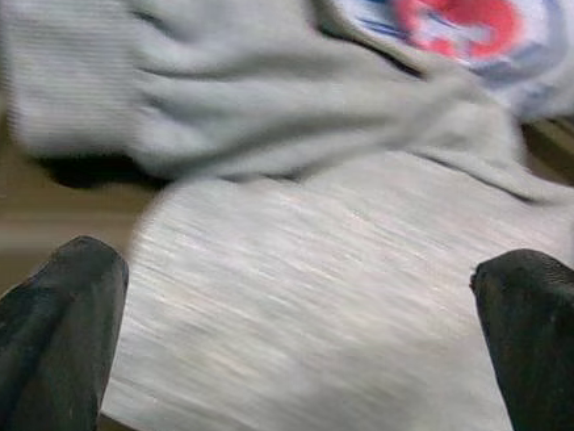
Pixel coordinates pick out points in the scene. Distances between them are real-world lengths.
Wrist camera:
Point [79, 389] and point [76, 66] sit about 159 mm from each other.
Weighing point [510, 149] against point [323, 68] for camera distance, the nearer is point [323, 68].
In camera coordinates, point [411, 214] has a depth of 223 mm.
